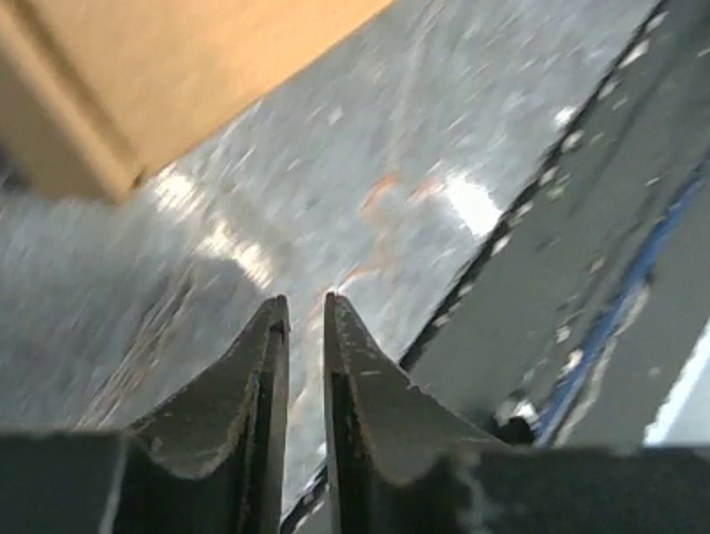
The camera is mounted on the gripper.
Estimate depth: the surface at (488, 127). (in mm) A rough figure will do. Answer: 199 mm
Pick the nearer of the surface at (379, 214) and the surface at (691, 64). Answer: the surface at (379, 214)
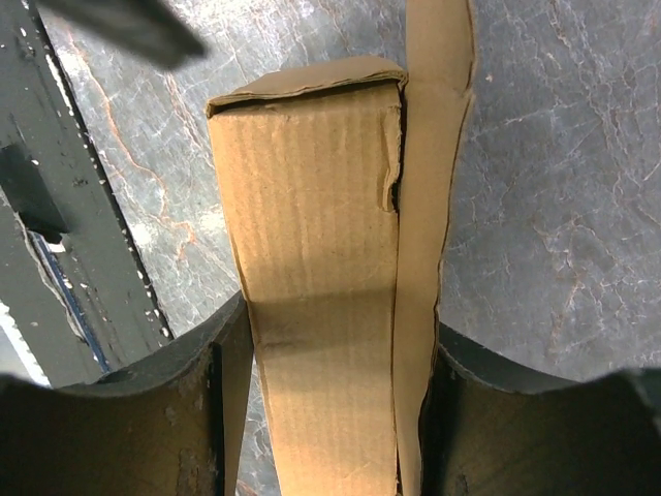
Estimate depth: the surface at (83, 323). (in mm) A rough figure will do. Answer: 281 mm
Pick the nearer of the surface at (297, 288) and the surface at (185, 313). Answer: the surface at (297, 288)
